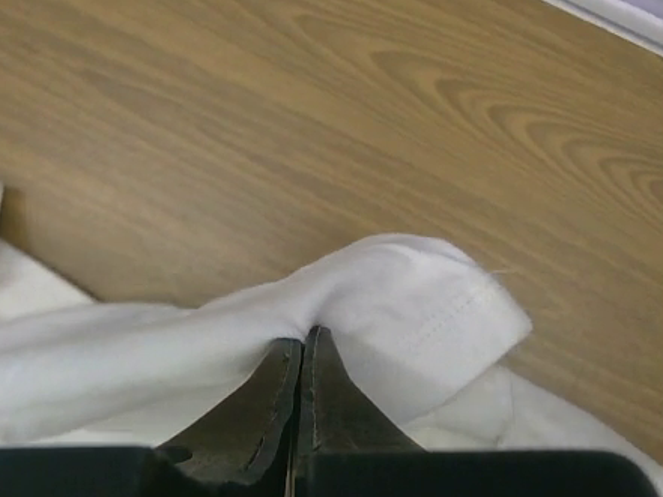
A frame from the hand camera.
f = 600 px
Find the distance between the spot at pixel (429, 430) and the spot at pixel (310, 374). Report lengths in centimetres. My estimate is 18.1 centimetres.
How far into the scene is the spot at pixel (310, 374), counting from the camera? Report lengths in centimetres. Around 10.8 centimetres.
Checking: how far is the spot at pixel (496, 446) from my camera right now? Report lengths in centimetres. About 26.8 centimetres from the camera.
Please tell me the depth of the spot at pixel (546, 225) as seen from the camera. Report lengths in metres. The depth is 0.294 metres.
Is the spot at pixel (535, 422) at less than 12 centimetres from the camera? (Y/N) N
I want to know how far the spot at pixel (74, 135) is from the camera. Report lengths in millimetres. The depth is 313 millimetres.
